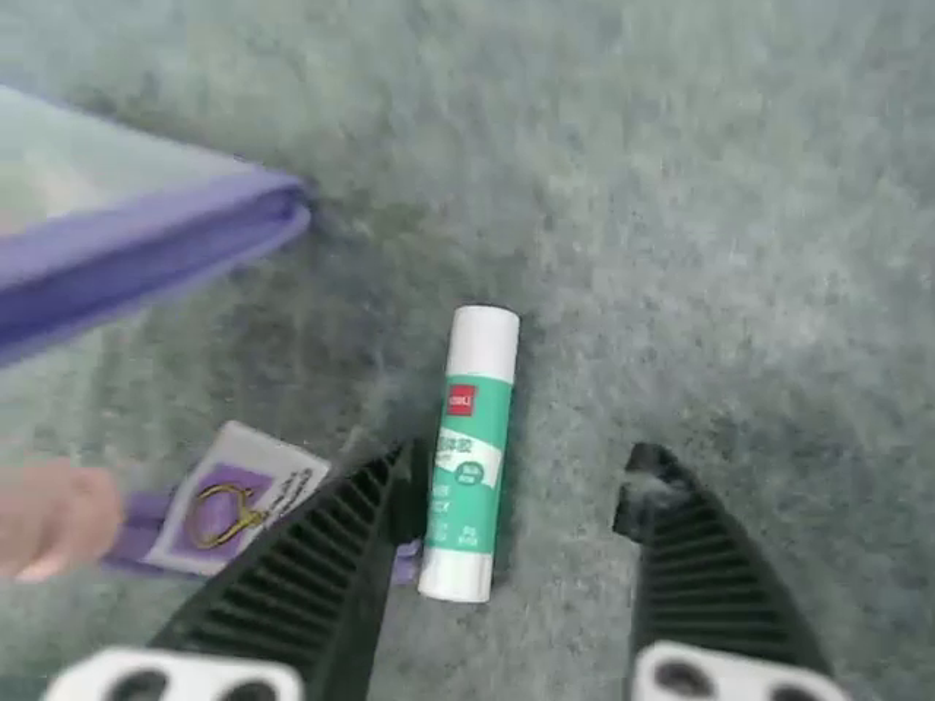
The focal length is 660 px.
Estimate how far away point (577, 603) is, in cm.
18.1
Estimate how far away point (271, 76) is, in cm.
25.4
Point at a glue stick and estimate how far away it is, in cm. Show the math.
Position in the image: (471, 454)
Endpoints: (453, 600), (489, 306)
Span in the image = √((489 - 453)² + (600 - 306)²) = 296 px
True span ≈ 8.1 cm
Distance = focal length × true span / span in the image = 660 × 8.1 / 296 = 18.1 cm
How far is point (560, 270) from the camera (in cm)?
20.8
